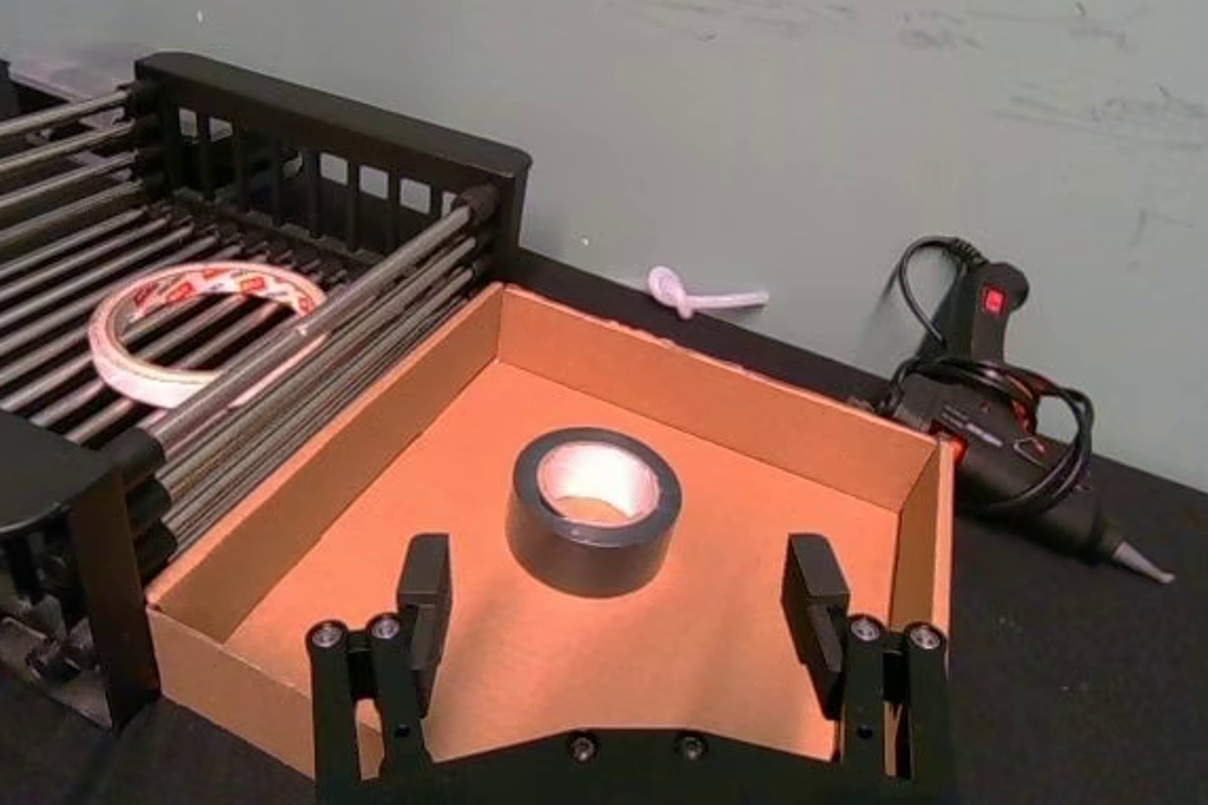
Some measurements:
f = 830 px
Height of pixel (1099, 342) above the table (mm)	50
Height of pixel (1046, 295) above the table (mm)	64
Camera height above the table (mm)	227
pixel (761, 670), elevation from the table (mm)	0
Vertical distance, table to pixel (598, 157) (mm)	64
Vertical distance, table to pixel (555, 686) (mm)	0
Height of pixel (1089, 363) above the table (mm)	38
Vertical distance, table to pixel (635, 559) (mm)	17
